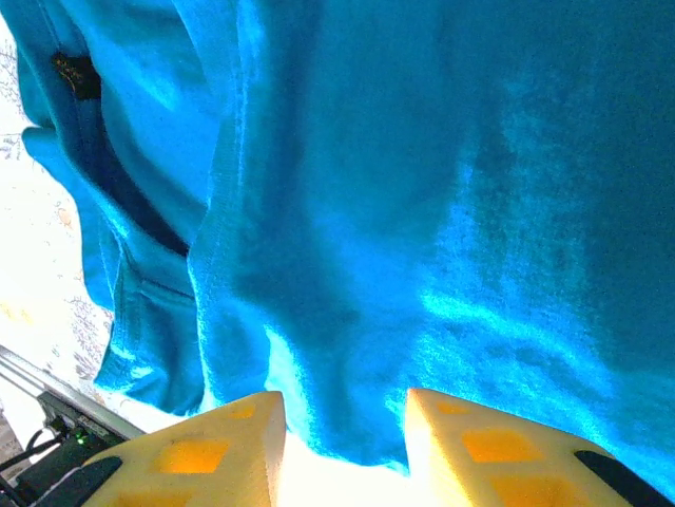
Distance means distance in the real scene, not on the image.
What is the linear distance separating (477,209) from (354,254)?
0.039 meters

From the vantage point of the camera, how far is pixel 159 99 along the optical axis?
5.48 inches

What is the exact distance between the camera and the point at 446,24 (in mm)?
95

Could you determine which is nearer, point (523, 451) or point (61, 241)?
point (523, 451)

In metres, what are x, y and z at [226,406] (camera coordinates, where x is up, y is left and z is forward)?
(-0.031, 0.023, 0.082)

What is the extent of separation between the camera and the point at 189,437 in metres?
0.070

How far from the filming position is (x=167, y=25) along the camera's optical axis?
129 millimetres

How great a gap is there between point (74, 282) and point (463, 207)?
29.5 cm

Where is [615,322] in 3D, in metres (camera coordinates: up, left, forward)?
(-0.017, -0.067, 0.099)

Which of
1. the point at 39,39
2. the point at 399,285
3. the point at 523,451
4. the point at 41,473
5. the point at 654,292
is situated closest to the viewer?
the point at 523,451

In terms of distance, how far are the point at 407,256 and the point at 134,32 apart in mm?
115

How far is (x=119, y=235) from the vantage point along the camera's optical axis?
17.1cm

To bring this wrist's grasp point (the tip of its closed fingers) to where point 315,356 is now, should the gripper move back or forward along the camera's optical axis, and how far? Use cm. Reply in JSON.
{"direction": "forward", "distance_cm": 4.7}

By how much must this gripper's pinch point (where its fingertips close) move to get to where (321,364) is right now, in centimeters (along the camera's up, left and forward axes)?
(-0.3, 0.8, 4.8)

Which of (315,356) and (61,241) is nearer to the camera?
(315,356)

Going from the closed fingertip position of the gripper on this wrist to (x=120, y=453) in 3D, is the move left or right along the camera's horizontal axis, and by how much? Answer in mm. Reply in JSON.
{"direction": "left", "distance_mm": 36}

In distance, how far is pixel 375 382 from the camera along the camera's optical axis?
0.477 ft

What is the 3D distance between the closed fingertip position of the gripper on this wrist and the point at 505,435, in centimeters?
3.6

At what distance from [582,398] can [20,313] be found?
0.458 m

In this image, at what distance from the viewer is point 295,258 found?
0.130 m

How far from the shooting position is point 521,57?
0.296ft

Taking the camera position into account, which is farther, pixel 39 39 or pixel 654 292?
pixel 39 39

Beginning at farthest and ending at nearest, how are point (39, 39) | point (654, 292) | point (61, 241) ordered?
point (61, 241) > point (39, 39) > point (654, 292)

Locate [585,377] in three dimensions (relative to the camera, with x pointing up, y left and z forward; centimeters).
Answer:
(-3.3, -6.5, 10.8)

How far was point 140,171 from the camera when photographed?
0.541 ft

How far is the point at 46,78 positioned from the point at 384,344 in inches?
6.37

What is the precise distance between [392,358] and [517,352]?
0.041 meters
